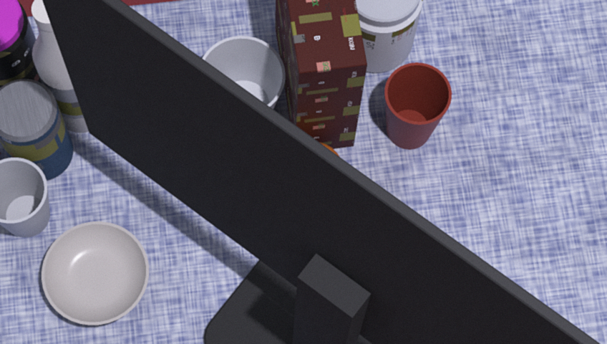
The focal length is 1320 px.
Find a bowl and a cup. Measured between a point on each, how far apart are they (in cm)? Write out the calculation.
Bowl: pixel (95, 273), depth ≈ 134.0 cm
Cup: pixel (23, 198), depth ≈ 136.5 cm
Offset across the image ≈ 11.0 cm
Depth offset = 136.5 − 134.0 = 2.5 cm
Distance = √(offset across the image² + depth offset²) = √(11.0² + 2.5²) = 11.3 cm
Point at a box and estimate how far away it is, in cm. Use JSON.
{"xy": [322, 67], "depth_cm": 119.8}
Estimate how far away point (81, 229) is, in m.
1.337
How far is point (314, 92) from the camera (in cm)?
124.3
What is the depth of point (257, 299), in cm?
132.9
